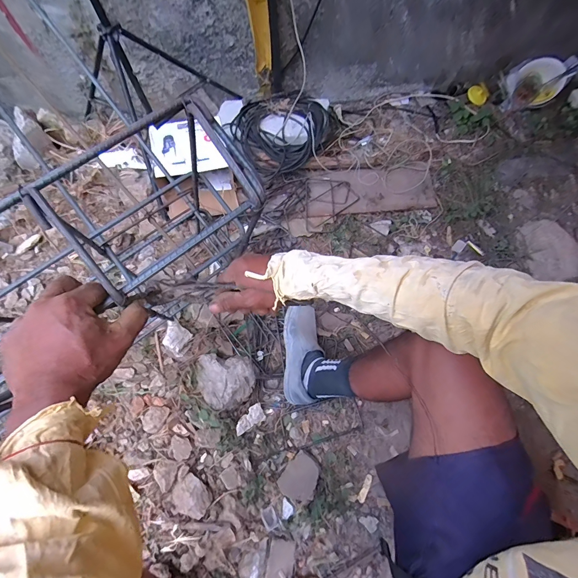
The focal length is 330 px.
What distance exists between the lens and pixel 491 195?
40.62 inches

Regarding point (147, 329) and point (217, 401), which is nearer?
point (217, 401)

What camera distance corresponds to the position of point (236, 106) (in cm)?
115.2

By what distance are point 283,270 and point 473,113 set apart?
118.1cm

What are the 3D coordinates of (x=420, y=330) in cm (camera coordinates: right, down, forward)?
(14.0, 4.4, 35.0)

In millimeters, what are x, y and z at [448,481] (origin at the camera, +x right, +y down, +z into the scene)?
(205, 248, 422)

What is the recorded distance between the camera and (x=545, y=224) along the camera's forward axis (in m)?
1.00

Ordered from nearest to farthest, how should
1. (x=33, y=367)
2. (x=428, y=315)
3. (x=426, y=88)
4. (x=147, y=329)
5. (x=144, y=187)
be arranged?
(x=33, y=367) → (x=428, y=315) → (x=147, y=329) → (x=144, y=187) → (x=426, y=88)

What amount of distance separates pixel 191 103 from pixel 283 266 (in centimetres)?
21.1

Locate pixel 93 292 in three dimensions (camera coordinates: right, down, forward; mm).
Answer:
(-189, 3, 317)

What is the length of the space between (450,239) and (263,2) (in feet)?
2.90

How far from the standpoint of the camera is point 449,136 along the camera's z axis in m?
1.14

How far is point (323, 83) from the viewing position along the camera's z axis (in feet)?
3.91

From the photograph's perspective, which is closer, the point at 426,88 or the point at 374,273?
the point at 374,273

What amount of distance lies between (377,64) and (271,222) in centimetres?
70.6

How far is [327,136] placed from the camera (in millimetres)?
1108

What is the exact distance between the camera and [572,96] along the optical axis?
46.81 inches

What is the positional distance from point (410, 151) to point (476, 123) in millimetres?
239

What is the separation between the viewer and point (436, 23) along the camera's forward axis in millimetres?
1080

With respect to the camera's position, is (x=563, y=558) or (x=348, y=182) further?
(x=348, y=182)

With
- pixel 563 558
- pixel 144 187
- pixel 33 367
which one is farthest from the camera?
pixel 144 187

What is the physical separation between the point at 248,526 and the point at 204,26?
1383mm

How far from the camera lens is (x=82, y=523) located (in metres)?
0.22
